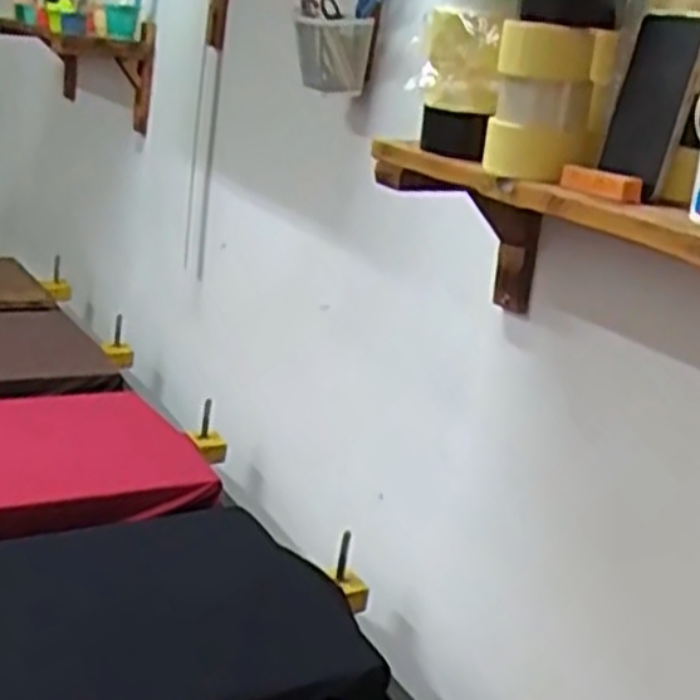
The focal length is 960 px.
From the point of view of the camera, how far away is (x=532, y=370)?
1.302 m

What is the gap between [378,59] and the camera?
1.551m

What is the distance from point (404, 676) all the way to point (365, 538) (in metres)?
0.223

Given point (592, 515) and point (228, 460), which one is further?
point (228, 460)

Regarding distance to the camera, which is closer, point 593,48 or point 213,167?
point 593,48

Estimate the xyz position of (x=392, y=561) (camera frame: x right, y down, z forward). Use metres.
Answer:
(0.067, 0.328, 1.509)

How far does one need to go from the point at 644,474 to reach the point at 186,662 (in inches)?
28.32

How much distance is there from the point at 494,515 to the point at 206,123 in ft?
3.750

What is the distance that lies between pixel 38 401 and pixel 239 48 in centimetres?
88.0

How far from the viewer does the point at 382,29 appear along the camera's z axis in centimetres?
151.7

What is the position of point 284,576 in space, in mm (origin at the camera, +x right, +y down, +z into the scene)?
(-96, 331, 1423)

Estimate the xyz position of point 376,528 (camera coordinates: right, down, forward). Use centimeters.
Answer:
(4.2, 28.2, 153.2)

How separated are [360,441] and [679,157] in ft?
2.713

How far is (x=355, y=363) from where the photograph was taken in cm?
155.7

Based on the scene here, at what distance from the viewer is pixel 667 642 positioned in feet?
3.900

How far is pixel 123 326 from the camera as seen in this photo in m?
2.349

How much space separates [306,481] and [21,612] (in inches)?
19.49

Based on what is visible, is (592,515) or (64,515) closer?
(592,515)

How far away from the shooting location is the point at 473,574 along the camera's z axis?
1431 millimetres

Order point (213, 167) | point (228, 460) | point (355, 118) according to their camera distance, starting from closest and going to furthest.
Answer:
point (355, 118) → point (228, 460) → point (213, 167)

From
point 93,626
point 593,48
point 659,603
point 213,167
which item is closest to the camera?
point 593,48

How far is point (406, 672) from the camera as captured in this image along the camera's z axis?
1.436m

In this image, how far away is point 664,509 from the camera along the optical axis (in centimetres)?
121.3
